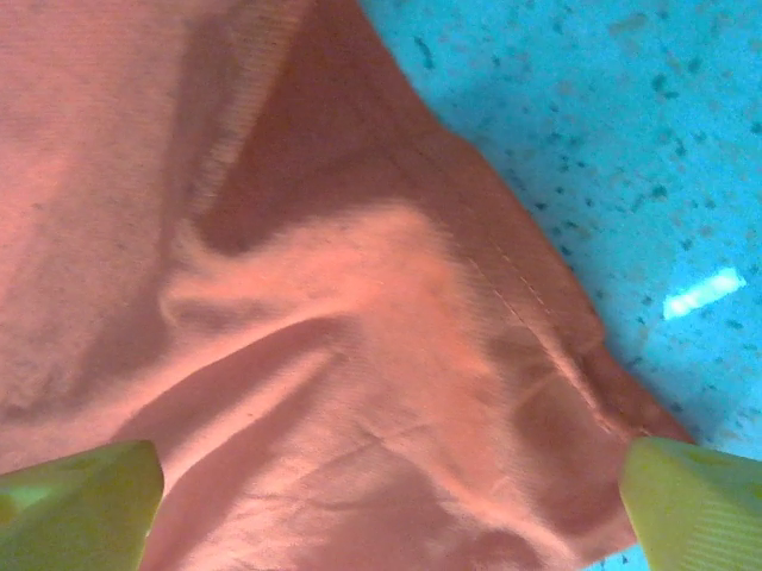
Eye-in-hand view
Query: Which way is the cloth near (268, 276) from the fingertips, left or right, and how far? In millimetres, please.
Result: left by 36 millimetres
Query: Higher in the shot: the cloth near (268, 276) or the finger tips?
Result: the cloth near (268, 276)
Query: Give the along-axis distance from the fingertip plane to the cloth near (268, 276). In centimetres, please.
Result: roughly 5.9 centimetres
